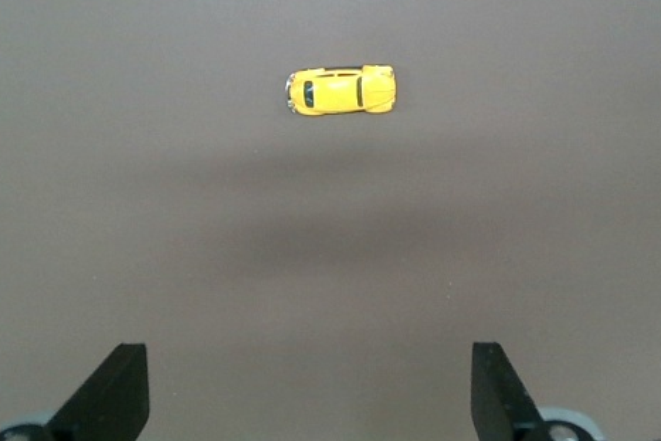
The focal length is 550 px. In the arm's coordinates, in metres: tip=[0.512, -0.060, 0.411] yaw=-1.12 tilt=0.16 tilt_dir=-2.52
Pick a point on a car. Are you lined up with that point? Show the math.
Car: pixel (321, 91)
Going straight down, the gripper lands at: (324, 112)
Error right in the picture ≈ -0.003 m
Error up in the picture ≈ 0.021 m
Picture right, in the arm's axes = (cos(yaw), sin(yaw)) = (cos(-1.12), sin(-1.12)) = (0.436, -0.900)
Picture up, in the arm's axes = (-sin(yaw), cos(yaw)) = (0.900, 0.436)
Move = error right × picture right + error up × picture up = -0.003 × (0.436, -0.900) + 0.021 × (0.900, 0.436) = (0.018, 0.012) m
New position = tip + move = (0.512, -0.060) + (0.018, 0.012) = (0.530, -0.048) m
Length of the move = √(0.018² + 0.012²) = 0.022 m
Lined up (within 0.02 m)? 0.022 ≥ 0.02, so no
